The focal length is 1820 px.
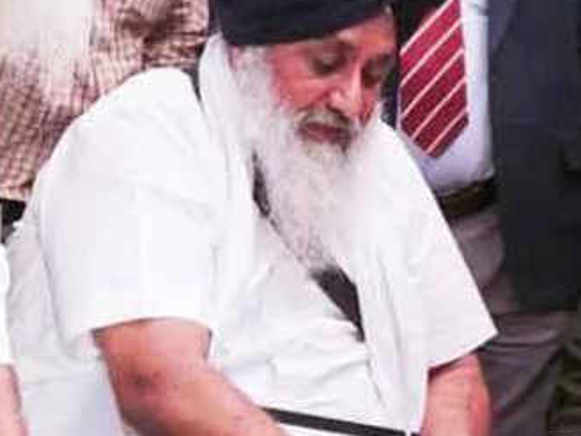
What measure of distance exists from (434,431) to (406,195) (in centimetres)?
28

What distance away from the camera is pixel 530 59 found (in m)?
2.64

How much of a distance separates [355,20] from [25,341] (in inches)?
19.5

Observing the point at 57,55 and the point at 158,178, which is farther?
the point at 57,55

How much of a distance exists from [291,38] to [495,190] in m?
0.79

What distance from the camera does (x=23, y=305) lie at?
200 cm

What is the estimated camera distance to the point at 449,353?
2113mm

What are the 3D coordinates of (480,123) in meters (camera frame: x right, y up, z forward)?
(0.28, 0.14, 2.66)

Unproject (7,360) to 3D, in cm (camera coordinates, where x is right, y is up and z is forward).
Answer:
(-22, -11, 143)

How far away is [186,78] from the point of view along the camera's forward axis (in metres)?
2.00

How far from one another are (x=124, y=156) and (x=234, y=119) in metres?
0.14

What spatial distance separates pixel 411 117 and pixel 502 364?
40 centimetres

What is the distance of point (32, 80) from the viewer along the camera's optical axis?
238 centimetres

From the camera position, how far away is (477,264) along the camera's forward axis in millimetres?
2737

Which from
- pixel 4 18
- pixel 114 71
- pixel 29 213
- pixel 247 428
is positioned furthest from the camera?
pixel 114 71

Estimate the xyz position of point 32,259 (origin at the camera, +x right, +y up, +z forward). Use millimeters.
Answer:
(-283, -46, 2016)

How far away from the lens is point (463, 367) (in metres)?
2.12

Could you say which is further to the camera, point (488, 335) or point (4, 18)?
point (488, 335)

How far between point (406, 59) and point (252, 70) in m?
0.65

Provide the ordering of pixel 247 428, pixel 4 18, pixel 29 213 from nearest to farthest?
pixel 4 18
pixel 247 428
pixel 29 213

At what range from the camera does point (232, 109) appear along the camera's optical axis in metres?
1.99

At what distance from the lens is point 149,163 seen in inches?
74.6

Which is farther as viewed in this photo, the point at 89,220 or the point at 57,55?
the point at 57,55
